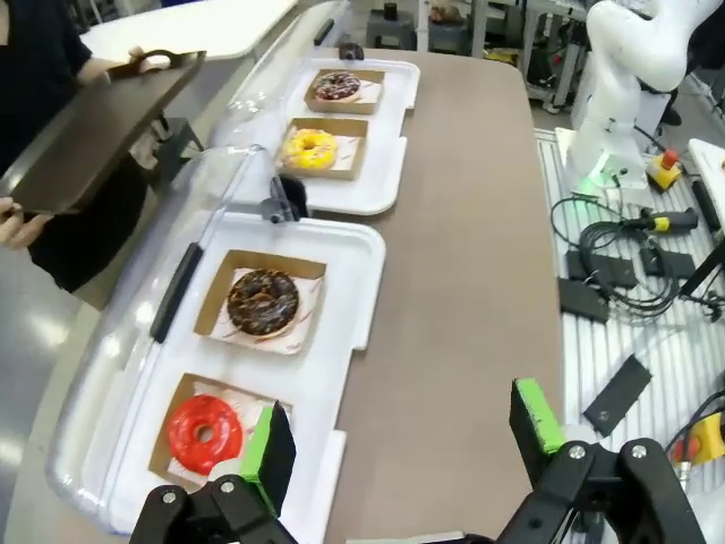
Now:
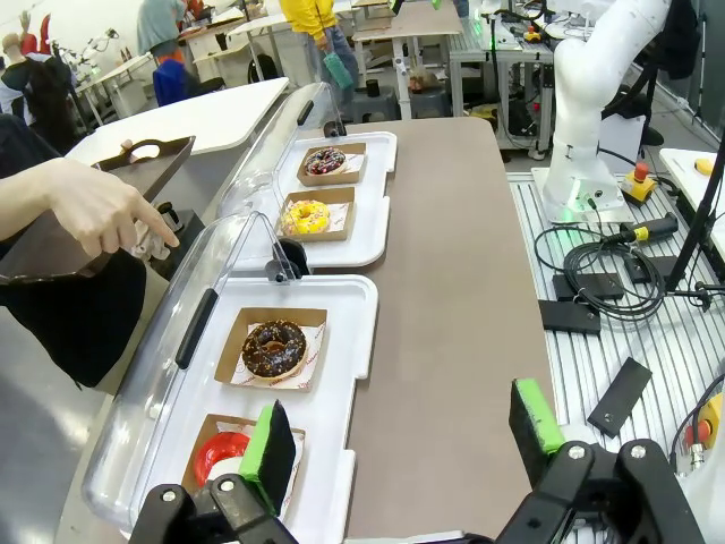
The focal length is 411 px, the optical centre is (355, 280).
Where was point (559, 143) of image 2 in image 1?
[597, 112]
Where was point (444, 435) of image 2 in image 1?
[442, 423]
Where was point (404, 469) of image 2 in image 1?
[396, 458]
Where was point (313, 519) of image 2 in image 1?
[295, 502]
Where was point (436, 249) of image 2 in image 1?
[452, 205]
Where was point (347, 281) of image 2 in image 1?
[351, 231]
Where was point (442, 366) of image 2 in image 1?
[447, 343]
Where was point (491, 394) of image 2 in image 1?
[495, 383]
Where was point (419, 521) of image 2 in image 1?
[406, 516]
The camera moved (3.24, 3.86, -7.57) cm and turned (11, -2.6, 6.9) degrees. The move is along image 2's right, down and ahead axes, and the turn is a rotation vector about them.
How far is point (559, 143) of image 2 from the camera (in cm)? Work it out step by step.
Same point in image 1: (597, 112)
Lens distortion: too large to triangulate
Depth ≈ 77.1 cm
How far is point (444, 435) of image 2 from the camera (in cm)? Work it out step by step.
Same point in image 1: (442, 423)
Lens distortion: too large to triangulate
Depth ≈ 47.5 cm
